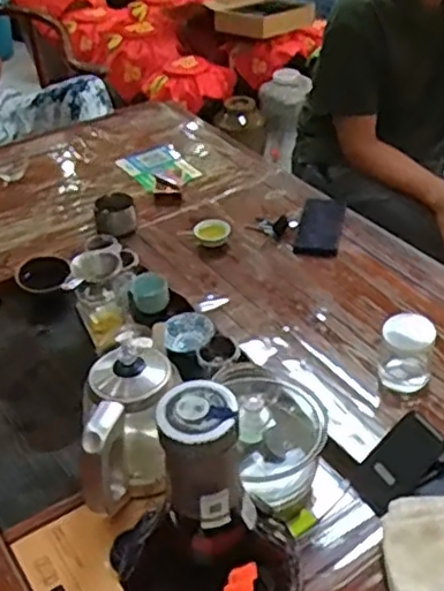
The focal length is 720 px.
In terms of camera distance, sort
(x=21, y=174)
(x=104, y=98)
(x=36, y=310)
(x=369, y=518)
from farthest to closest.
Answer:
(x=104, y=98), (x=21, y=174), (x=36, y=310), (x=369, y=518)

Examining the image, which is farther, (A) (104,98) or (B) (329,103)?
(A) (104,98)

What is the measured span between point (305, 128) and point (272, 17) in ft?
4.01

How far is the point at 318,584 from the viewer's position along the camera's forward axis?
0.76m

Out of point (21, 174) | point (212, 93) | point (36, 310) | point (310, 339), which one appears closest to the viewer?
point (310, 339)

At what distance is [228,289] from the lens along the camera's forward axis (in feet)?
3.71

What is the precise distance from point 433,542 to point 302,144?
42.65 inches

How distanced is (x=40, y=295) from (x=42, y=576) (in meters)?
0.47

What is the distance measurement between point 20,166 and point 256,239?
551mm

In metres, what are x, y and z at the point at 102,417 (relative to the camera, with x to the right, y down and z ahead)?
(-0.132, 0.135, 0.801)

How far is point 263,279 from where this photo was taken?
3.732 feet

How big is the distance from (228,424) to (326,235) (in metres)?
0.82

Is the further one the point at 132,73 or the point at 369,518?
the point at 132,73

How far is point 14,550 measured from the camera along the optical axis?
834 mm

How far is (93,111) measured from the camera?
1820 millimetres

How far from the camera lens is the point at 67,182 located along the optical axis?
54.53 inches

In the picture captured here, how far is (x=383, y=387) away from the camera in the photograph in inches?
38.84

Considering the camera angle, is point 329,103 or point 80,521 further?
point 329,103

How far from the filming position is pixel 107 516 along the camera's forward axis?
825 millimetres

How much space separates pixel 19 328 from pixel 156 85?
1.77m

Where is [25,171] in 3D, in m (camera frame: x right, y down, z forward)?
(-0.394, -0.251, 1.469)

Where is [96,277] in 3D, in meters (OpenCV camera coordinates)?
(-0.184, -0.027, 1.066)

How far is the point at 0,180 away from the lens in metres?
1.44
